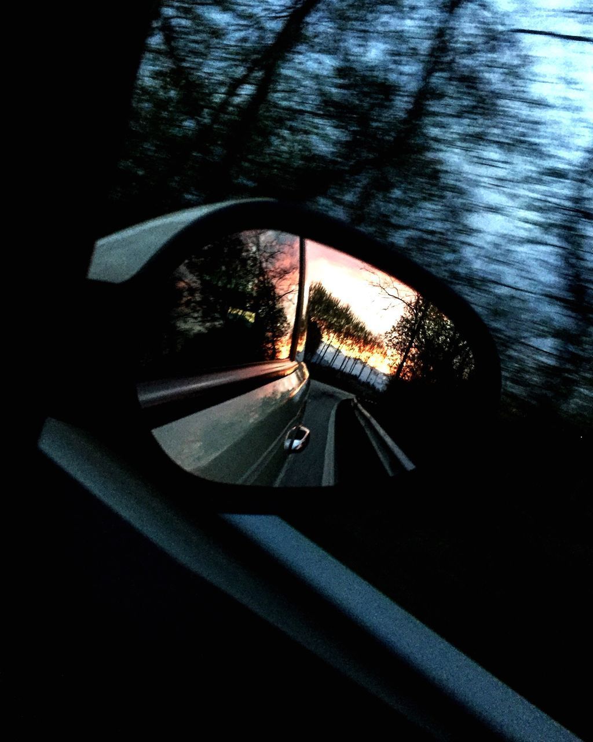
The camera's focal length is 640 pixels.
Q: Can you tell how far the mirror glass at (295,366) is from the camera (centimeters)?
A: Close to 38.5 cm.
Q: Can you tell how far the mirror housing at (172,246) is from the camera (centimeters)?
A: Close to 30.5 cm.
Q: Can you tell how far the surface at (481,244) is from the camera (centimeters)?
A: Close to 50.3 cm.
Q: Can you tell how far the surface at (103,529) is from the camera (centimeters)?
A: Close to 34.3 cm.
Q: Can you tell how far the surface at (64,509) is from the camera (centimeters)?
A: Close to 34.0 cm.
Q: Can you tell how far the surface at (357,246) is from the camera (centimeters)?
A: Close to 35.3 cm.
